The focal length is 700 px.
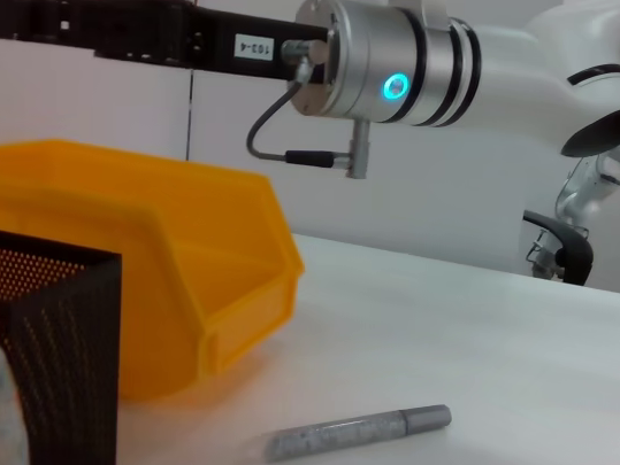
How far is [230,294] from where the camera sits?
488mm

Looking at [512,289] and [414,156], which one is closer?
[512,289]

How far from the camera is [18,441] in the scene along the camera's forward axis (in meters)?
0.17

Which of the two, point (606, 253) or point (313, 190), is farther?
point (606, 253)

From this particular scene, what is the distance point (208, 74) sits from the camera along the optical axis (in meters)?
0.83

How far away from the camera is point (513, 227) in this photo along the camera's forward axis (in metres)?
0.78

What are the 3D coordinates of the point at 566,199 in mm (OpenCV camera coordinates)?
(725, -94, 1977)

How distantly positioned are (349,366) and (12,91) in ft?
1.14

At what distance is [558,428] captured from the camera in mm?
426

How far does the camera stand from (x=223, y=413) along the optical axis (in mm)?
404

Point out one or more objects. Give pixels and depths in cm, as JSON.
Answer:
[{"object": "grey stick", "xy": [356, 433], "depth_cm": 37.9}]

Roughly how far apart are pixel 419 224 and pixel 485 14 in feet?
0.78

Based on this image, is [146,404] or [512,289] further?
[512,289]

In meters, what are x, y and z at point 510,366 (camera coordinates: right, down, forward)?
(0.146, 0.098, 0.509)

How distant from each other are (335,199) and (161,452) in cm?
49.7

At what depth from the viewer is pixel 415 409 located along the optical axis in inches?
15.95

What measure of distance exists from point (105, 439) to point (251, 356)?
0.17 metres

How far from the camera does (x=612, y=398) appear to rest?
47.5 centimetres
